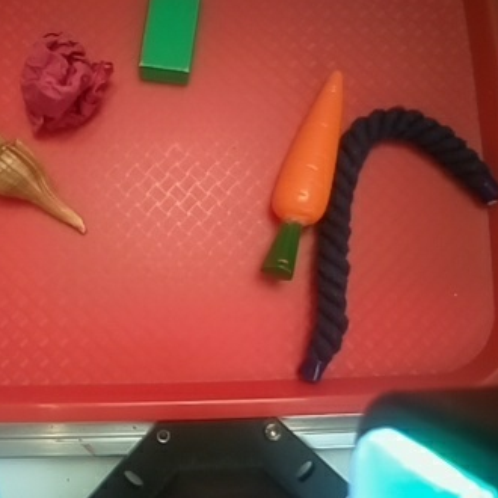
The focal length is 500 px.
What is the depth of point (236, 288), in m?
0.283
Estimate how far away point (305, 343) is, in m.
0.281
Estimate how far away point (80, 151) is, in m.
0.285
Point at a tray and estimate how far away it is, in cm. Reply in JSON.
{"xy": [100, 344], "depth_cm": 27.9}
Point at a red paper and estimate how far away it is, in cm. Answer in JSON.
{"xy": [65, 82], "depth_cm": 26.3}
